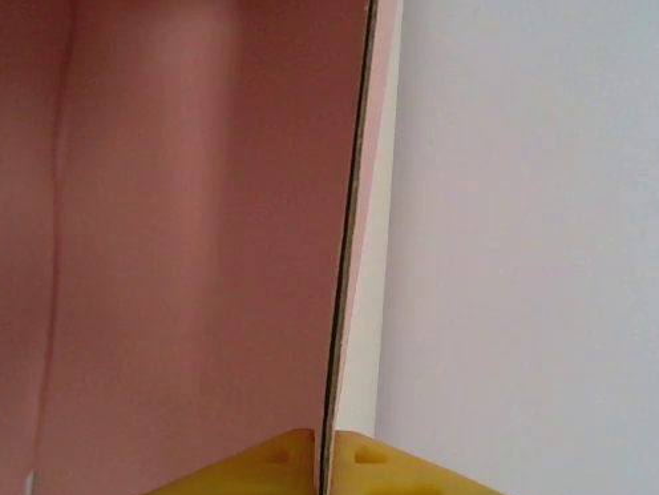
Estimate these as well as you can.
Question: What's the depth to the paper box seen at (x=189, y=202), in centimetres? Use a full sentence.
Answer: The paper box seen at (x=189, y=202) has a depth from the camera of 11.5 cm.

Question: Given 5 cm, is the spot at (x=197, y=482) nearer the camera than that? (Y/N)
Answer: N

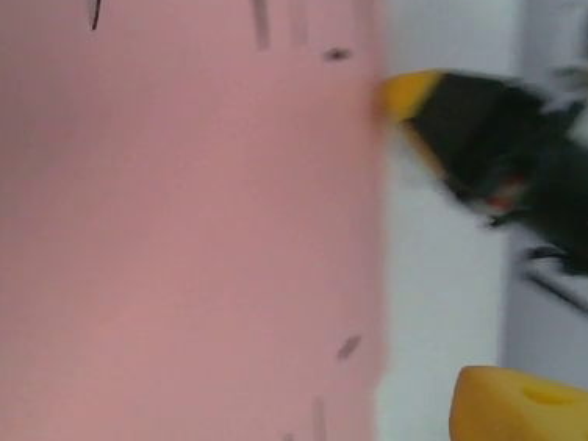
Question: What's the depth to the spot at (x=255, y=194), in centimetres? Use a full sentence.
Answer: The spot at (x=255, y=194) has a depth from the camera of 27.6 cm.

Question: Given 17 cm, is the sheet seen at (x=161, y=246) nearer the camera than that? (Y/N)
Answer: N

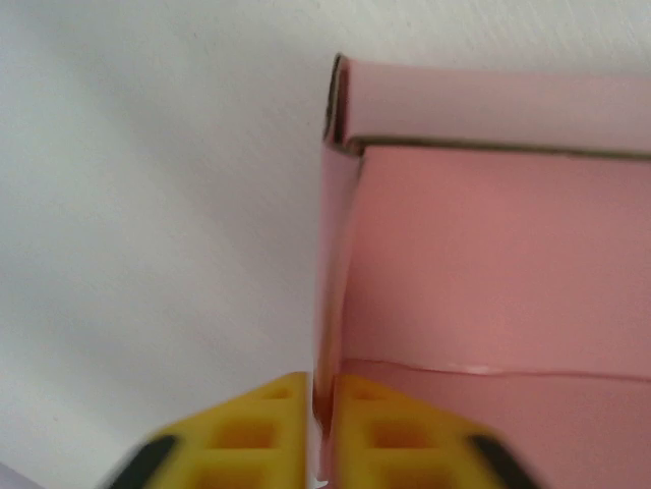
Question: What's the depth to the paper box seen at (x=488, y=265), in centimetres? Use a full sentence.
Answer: The paper box seen at (x=488, y=265) has a depth from the camera of 12.3 cm.

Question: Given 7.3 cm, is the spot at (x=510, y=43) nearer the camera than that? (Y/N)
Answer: N

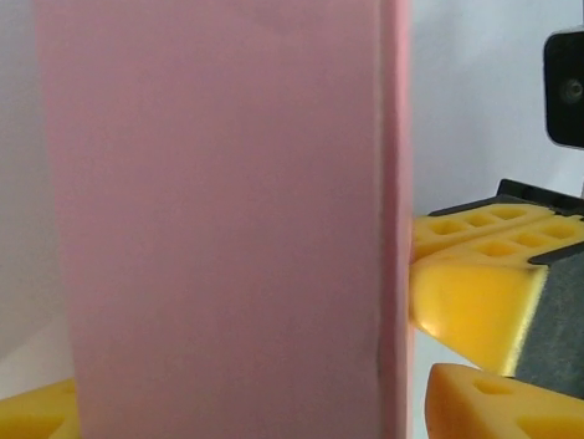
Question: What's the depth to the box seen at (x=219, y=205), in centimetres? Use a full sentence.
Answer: The box seen at (x=219, y=205) has a depth from the camera of 5.5 cm.

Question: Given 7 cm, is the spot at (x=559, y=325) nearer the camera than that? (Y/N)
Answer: N

